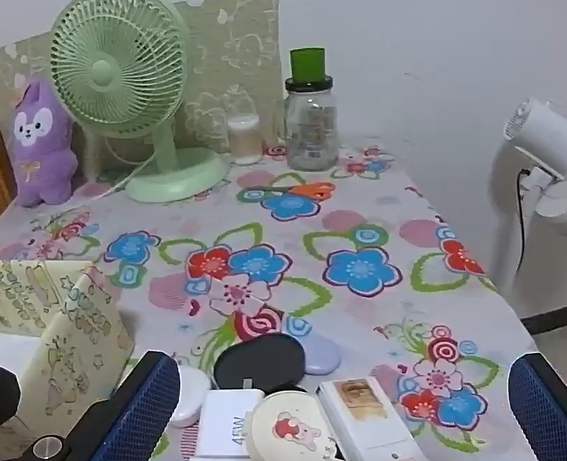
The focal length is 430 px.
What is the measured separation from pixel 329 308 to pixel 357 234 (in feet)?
0.441

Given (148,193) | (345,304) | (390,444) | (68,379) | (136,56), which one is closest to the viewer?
(390,444)

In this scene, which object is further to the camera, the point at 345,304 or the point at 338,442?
the point at 345,304

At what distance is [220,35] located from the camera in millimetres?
680

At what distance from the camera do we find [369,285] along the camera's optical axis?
419mm

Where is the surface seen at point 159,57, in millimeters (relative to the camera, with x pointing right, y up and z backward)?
(-159, 212, -487)

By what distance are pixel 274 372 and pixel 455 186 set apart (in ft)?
2.288

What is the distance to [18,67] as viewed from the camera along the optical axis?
65.1 centimetres

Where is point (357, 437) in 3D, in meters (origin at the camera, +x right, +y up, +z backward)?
(0.043, -0.129, -0.242)

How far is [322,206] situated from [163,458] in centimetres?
38.0

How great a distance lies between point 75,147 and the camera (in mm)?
744

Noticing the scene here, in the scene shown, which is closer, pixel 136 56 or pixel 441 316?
pixel 441 316

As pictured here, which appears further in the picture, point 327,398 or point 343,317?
point 343,317

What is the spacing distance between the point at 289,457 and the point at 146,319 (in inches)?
8.70

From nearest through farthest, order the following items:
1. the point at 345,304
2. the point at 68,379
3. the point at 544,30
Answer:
the point at 68,379
the point at 345,304
the point at 544,30

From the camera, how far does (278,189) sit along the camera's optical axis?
623mm

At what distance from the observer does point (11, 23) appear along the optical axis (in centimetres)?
60.6

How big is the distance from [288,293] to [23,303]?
0.264 meters

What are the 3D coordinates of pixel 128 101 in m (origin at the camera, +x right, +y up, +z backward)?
(-0.204, 0.165, -0.514)

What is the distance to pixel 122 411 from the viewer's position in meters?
0.087

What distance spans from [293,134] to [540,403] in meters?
0.596

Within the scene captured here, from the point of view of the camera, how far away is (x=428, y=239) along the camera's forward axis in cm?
47.6

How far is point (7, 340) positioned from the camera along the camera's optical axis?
0.375m
